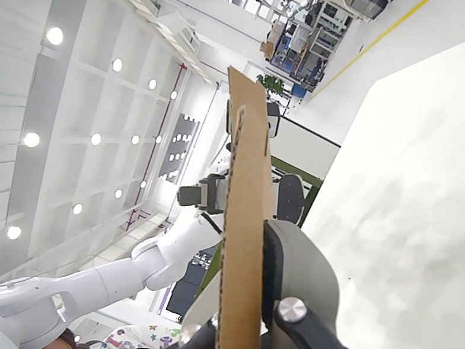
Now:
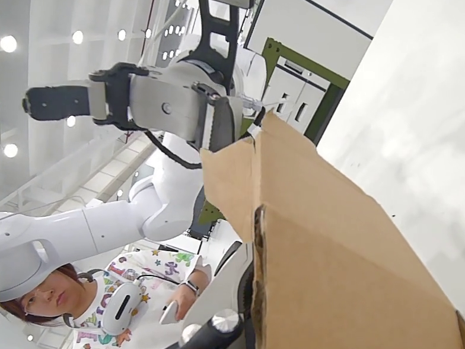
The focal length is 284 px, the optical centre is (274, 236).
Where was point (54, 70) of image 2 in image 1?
[70, 164]
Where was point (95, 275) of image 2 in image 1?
[92, 346]
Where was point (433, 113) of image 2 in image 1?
[370, 204]
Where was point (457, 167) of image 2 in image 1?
[383, 238]
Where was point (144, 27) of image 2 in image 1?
[155, 134]
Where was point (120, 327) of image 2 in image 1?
out of view
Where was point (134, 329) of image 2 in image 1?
out of view
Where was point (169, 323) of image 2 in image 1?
out of view
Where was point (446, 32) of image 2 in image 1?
[377, 153]
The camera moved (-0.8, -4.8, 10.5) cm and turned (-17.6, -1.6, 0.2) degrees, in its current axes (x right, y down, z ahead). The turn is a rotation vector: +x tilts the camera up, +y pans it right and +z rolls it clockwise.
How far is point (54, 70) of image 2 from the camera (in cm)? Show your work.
In image 1: (70, 164)
Lens distortion: too large to triangulate
Depth by eye ~ 416.2 cm
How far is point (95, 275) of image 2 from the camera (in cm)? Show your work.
In image 1: (92, 346)
Lens distortion: too large to triangulate
Depth by eye ~ 85.5 cm
